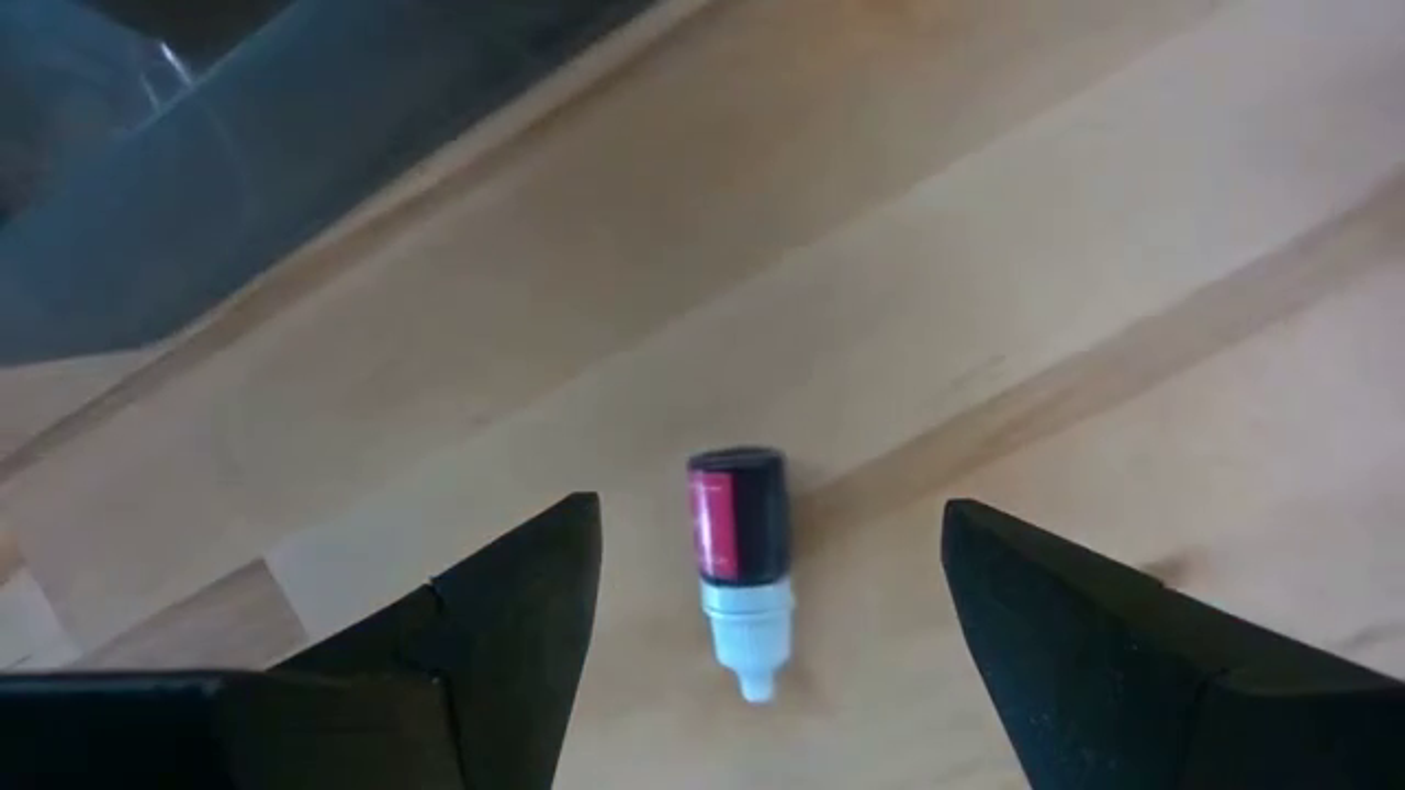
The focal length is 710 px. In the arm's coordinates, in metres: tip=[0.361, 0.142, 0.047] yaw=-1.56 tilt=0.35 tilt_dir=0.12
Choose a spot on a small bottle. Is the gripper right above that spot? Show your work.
Small bottle: at (738, 497)
Spot straight below the gripper: (769, 505)
Error right in the picture ≈ -0.005 m
Error up in the picture ≈ 0.001 m
Picture right, in the arm's axes = (cos(yaw), sin(yaw)) = (cos(-1.56), sin(-1.56)) = (0.011, -1.000)
Picture up, in the arm's axes = (-sin(yaw), cos(yaw)) = (1.000, 0.011)
Move = error right · picture right + error up · picture up = -0.005 · (0.011, -1.000) + 0.001 · (1.000, 0.011) = (0.001, 0.005) m
New position = tip + move = (0.361, 0.142) + (0.001, 0.005) = (0.362, 0.147) m
Distance to move = √(0.001² + 0.005²) = 0.005 m
Lined up (within 0.02 m)? 0.005 < 0.02, so yes
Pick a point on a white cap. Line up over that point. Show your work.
White cap: at (749, 611)
Spot straight below the gripper: (769, 505)
Error right in the picture ≈ -0.003 m
Error up in the picture ≈ -0.021 m
Picture right, in the arm's axes = (cos(yaw), sin(yaw)) = (cos(-1.56), sin(-1.56)) = (0.011, -1.000)
Picture up, in the arm's axes = (-sin(yaw), cos(yaw)) = (1.000, 0.011)
Move = error right · picture right + error up · picture up = -0.003 · (0.011, -1.000) + (-0.021) · (1.000, 0.011) = (-0.021, 0.003) m
New position = tip + move = (0.361, 0.142) + (-0.021, 0.003) = (0.340, 0.145) m
Distance to move = √((-0.021)² + 0.003²) = 0.021 m
Lined up before moving (within 0.02 m)? 0.021 ≥ 0.02, so no
